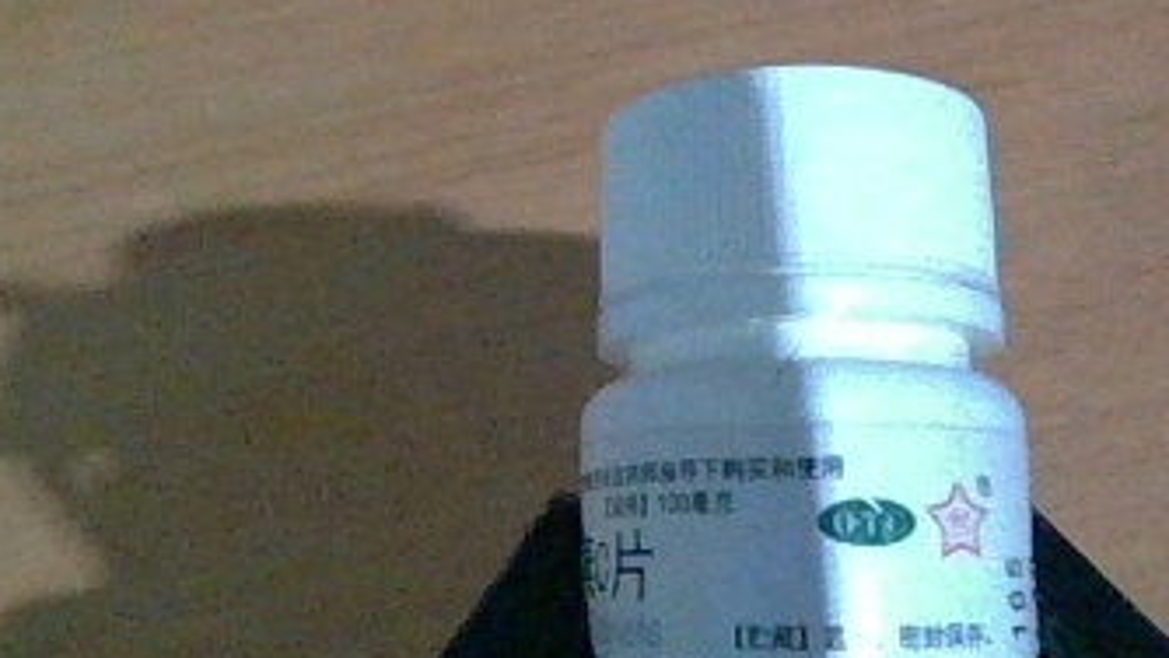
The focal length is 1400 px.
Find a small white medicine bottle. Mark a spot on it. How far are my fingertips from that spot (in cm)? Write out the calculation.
Where the fingertips would meet: pixel (775, 550), depth ≈ 10.0 cm
Small white medicine bottle: pixel (799, 456), depth ≈ 8.0 cm
Forward = object depth - fingertip depth = 8.0 - 10.0 = -2.0 cm
Right of the fingertips ≈ 0.0 cm
Down from the fingertips ≈ -1.0 cm
Total distance = sqrt(forward^2 + right^2 + down^2) = sqrt((-2.0)^2 + 0.0^2 + (-1.0)^2) = 2.2 cm
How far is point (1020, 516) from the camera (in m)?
0.085
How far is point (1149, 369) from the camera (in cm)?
18.7
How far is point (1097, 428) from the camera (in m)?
0.182
